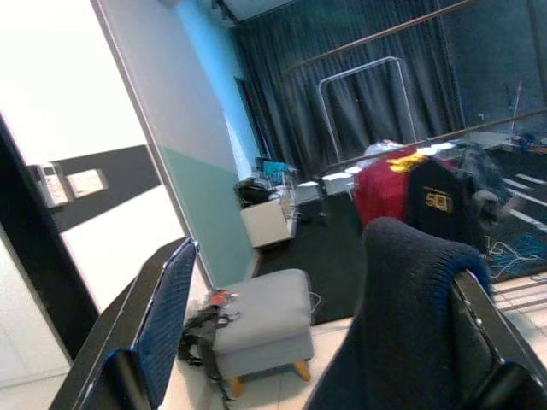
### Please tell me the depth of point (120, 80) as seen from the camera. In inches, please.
56.7 inches

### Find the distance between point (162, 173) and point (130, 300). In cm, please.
154.6 centimeters

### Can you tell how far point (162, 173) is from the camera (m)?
1.545 meters

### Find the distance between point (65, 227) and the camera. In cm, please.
95.6 centimeters

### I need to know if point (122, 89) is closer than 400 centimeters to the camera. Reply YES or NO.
YES

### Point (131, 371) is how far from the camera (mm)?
66 millimeters

